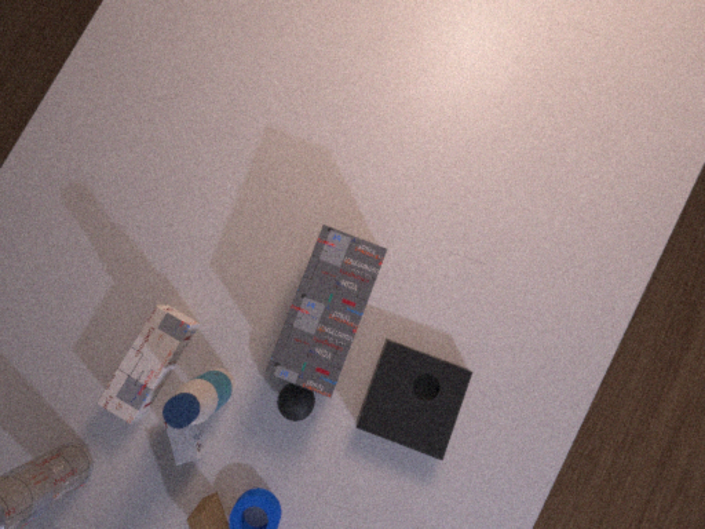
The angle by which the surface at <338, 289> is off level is 0°.
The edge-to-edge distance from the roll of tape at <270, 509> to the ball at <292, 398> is 9.0 cm.
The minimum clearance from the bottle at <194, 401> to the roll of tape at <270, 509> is 10.3 cm.
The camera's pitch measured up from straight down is 5°.
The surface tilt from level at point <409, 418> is 0°.
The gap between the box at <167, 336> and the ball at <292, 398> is 12.4 cm.
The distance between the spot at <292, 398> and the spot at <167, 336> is 15.7 cm.
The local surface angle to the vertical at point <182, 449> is 90°.
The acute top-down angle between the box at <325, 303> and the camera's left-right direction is 69°.
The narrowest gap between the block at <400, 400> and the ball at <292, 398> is 5.2 cm.
